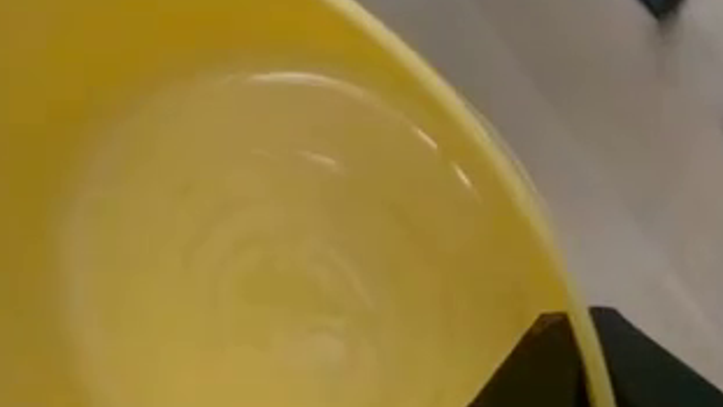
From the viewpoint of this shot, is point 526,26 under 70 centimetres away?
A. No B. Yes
B.
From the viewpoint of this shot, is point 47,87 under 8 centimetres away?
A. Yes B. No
B.
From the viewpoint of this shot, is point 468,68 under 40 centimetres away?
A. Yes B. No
A.
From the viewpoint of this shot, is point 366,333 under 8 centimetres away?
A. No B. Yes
A.
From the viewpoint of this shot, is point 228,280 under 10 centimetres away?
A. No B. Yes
A.
